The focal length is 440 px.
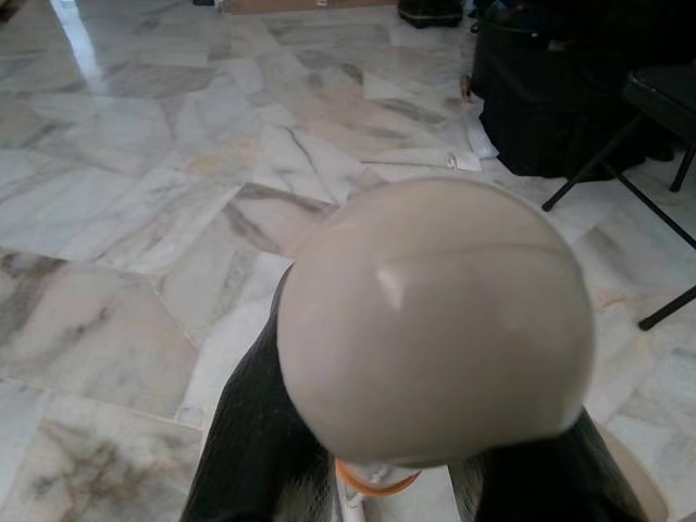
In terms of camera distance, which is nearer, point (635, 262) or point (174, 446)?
point (174, 446)

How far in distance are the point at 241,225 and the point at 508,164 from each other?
0.794 metres

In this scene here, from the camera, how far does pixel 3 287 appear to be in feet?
3.253

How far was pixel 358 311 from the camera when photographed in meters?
0.062

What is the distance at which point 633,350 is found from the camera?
903 mm

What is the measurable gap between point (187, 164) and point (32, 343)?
64.0 centimetres

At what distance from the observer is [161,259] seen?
1.056 metres

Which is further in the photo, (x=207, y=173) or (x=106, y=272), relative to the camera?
(x=207, y=173)

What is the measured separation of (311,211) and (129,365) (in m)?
0.567

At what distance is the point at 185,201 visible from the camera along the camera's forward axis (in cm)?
120.2

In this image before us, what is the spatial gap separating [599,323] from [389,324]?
3.402ft

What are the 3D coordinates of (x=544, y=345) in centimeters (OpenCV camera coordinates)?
(2.7, 1.2, 6.2)

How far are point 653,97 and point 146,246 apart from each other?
1.144m

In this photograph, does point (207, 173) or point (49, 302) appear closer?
point (49, 302)

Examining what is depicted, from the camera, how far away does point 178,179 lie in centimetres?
126.8

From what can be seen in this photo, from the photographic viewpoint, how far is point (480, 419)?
0.203ft

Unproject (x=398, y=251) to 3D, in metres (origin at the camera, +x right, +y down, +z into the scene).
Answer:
(0.006, -0.001, 0.063)

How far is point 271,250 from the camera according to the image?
1.081 metres

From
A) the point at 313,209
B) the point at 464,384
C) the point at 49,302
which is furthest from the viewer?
the point at 313,209

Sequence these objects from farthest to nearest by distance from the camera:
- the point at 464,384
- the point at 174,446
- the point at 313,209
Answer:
1. the point at 313,209
2. the point at 174,446
3. the point at 464,384

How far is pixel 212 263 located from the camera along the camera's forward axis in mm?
1051

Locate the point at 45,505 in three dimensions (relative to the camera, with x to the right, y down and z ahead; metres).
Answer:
(-0.492, 0.393, 0.703)

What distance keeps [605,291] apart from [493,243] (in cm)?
109.3
